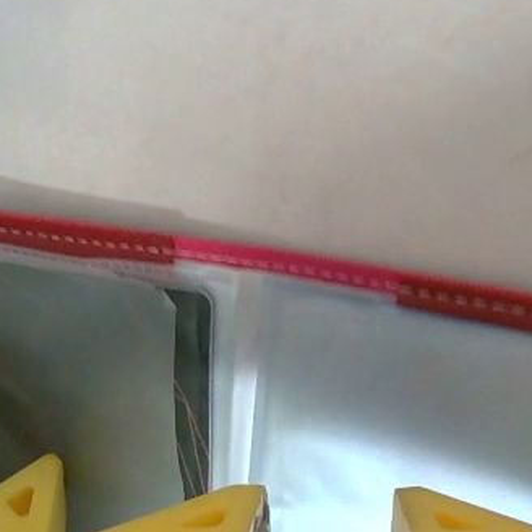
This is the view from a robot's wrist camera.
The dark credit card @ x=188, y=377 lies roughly 1.8 inches from the fingertips.
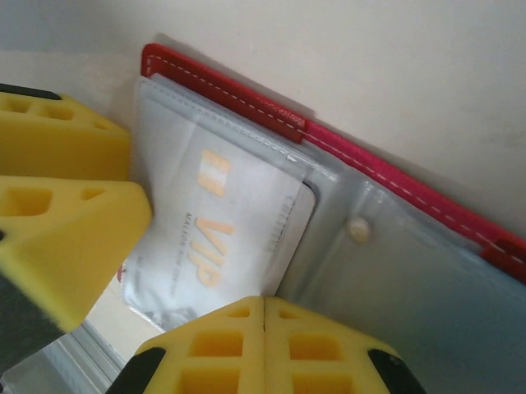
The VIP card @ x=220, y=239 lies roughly 1.0 inches from the fingertips.
